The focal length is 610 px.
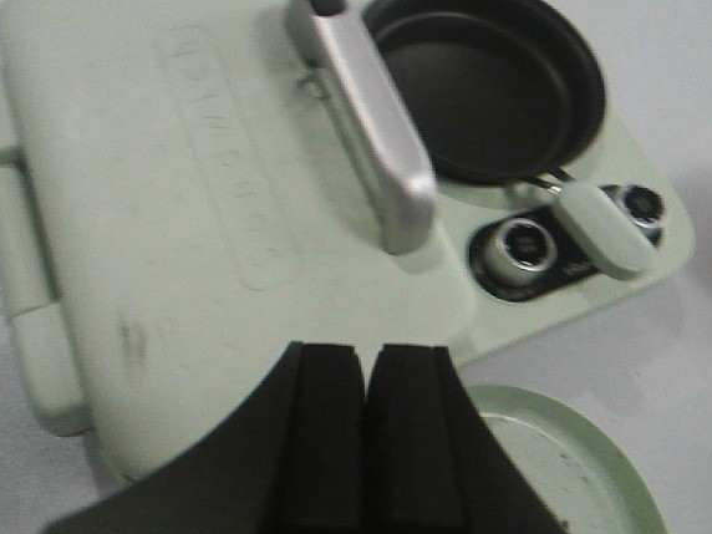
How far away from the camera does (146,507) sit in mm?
68

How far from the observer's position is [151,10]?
304 mm

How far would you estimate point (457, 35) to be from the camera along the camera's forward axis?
420 mm

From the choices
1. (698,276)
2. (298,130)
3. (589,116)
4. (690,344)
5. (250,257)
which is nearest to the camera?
(250,257)

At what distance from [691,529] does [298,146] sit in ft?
1.025

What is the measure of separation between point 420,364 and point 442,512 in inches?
1.47

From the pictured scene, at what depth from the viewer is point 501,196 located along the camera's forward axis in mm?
360

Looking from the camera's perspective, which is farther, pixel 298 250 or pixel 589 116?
pixel 589 116

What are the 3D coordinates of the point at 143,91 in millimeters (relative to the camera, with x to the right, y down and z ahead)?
(-99, -82, 287)

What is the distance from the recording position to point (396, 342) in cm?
26.1

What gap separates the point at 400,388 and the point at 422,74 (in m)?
0.336

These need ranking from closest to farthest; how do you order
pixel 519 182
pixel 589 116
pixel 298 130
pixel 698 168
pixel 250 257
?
pixel 250 257 → pixel 298 130 → pixel 519 182 → pixel 589 116 → pixel 698 168

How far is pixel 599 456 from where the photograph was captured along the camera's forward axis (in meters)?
0.351

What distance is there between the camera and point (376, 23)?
37.9 centimetres

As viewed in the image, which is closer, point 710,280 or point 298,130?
point 298,130

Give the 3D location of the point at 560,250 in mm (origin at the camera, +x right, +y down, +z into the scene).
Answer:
(117, -9, 347)

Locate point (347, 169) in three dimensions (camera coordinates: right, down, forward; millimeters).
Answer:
(-4, -45, 284)

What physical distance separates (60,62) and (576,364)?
335 millimetres

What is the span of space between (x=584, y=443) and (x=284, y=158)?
0.235m

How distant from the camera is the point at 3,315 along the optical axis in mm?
334

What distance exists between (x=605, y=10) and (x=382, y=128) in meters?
0.415

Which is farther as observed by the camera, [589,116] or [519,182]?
[589,116]

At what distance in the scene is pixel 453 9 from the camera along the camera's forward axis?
1.377 feet
